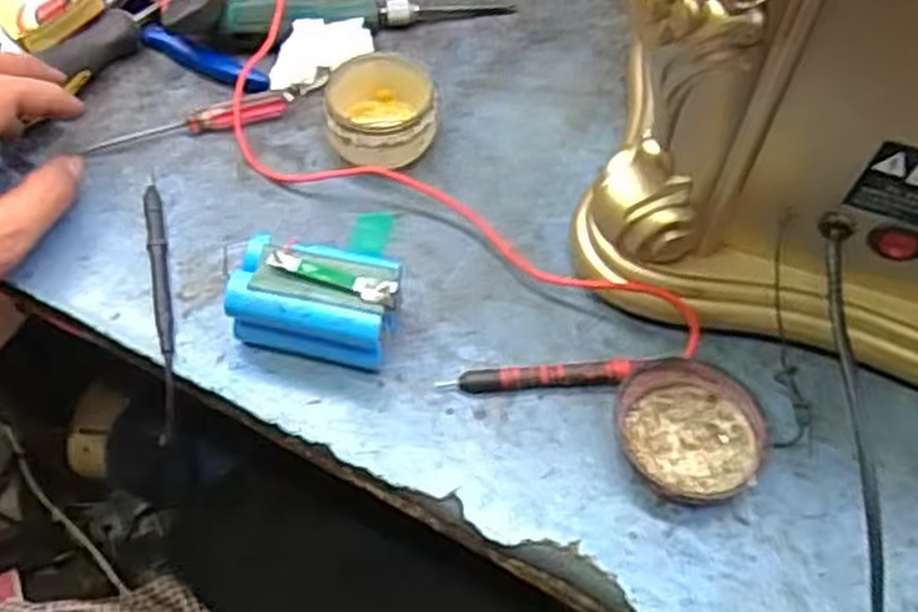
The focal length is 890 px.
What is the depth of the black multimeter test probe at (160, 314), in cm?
44.4
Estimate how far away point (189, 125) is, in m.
0.505
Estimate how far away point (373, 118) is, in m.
0.476
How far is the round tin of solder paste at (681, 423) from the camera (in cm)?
38.9
